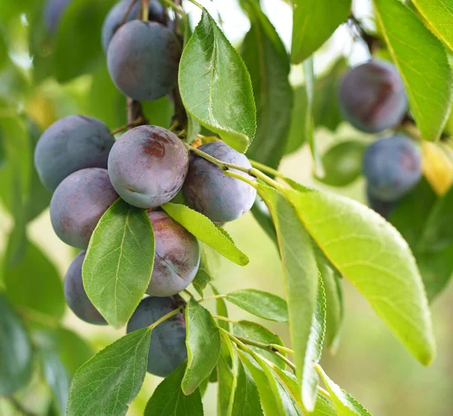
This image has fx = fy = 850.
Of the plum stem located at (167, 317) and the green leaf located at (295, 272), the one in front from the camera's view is the green leaf.
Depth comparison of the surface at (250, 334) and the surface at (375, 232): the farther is the surface at (250, 334).
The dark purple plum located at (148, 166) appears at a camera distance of 36 cm.
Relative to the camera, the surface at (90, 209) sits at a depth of 38 cm.
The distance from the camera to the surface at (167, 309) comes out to 41 cm.
